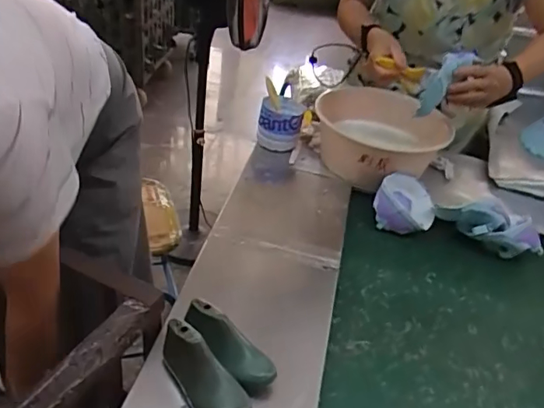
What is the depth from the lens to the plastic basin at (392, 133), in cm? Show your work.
Opposite edges: (319, 136), (454, 136)
True size parallel to the image plane ≈ 30.2 cm
Size in pixels = 454 − 319 = 135 px
Focal length ≈ 520 px
Depth = focal length × true size ÷ size in pixels = 520 × 30.2 ÷ 135 = 116.3 cm
